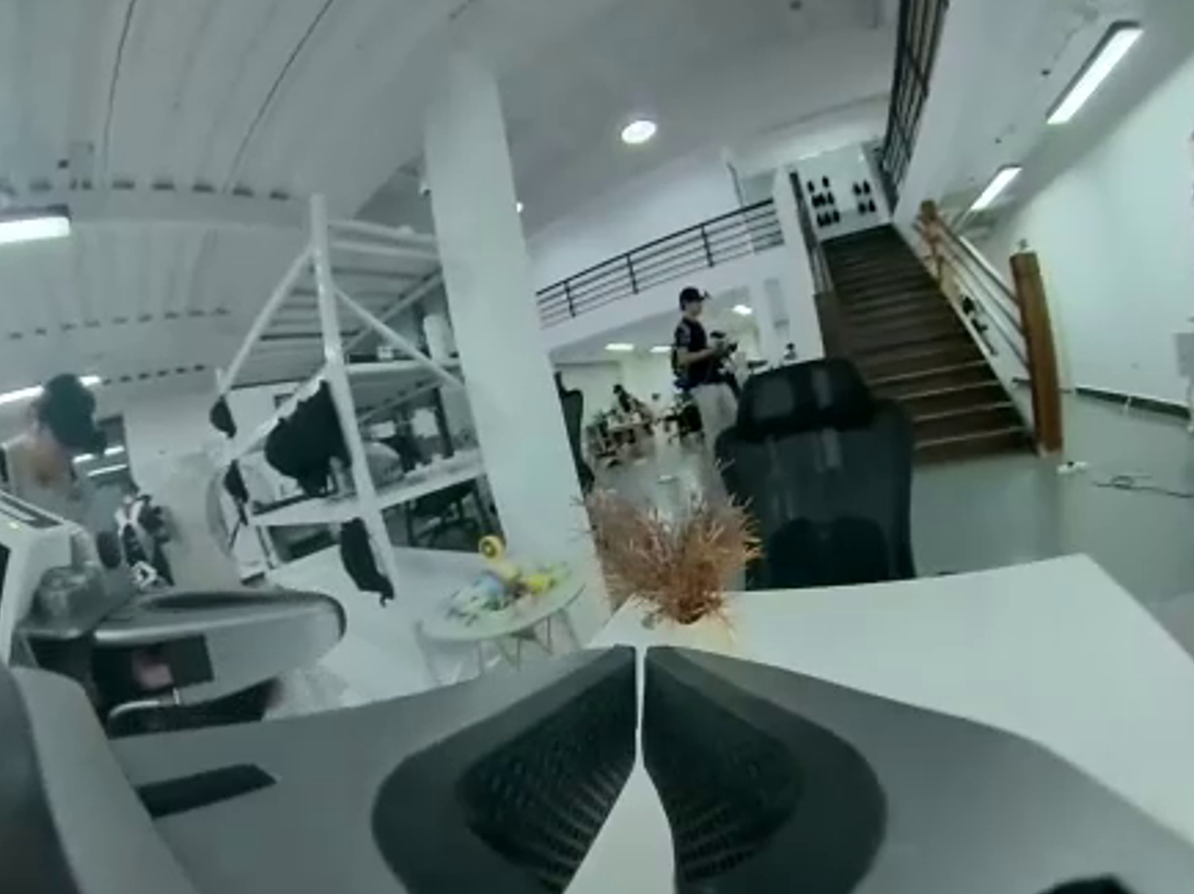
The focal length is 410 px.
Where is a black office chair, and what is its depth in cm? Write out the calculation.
Location: (818, 458)
Edge pixels: (724, 479), (910, 466)
Size in the image = √((910 - 724)² + (479 - 466)²) = 186 px
True size ≈ 46.9 cm
Depth = focal length · true size / size in the image = 410 · 46.9 / 186 = 103.4 cm
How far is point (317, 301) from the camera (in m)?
1.29
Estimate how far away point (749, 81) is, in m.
4.49
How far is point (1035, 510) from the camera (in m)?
1.56
